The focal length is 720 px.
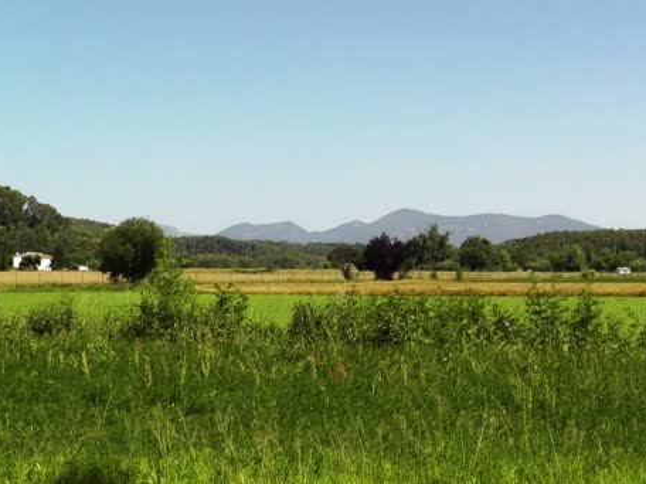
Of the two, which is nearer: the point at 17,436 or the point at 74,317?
the point at 17,436

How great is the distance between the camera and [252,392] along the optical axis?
11.9 meters

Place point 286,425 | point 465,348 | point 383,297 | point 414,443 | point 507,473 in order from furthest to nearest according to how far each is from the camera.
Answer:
point 383,297 → point 465,348 → point 286,425 → point 414,443 → point 507,473

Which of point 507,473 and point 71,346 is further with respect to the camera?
point 71,346

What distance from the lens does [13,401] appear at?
11966 mm

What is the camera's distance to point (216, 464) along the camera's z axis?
6774 mm

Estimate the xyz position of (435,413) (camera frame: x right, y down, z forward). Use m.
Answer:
(1.60, 2.45, 10.21)

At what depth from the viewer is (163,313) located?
2117cm

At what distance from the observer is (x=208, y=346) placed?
17.5 metres

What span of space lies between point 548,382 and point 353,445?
5562mm

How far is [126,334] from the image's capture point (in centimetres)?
2104

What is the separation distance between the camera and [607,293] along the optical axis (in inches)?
2608

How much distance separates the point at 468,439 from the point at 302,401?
3687 mm

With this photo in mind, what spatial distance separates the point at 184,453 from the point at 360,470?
197cm

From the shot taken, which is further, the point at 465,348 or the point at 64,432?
the point at 465,348

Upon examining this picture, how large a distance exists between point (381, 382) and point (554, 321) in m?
7.25

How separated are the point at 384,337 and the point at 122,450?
11.1 m

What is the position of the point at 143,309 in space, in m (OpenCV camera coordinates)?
(-5.19, 1.96, 21.19)

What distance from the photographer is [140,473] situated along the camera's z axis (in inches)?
260

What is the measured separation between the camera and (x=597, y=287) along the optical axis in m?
78.1

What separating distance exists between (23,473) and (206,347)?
422 inches

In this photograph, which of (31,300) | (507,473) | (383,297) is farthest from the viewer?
(31,300)

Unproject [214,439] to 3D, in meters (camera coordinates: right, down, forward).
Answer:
(-1.32, 2.41, 8.87)
